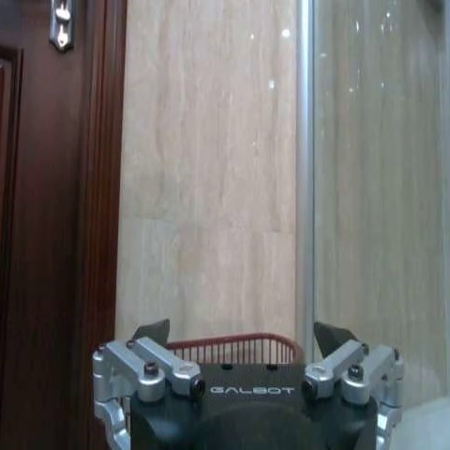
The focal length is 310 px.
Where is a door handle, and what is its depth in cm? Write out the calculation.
Position in the image: (67, 21)
Edges: (50, 25), (73, 26)
Size in the image = √((73 − 50)² + (26 − 25)²) = 23 px
Actual size ≈ 4.9 cm
Depth = focal length × actual size / size in the image = 310 × 4.9 / 23 = 66.0 cm
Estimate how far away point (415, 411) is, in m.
0.598
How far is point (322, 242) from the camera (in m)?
0.827
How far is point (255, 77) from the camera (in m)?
0.820
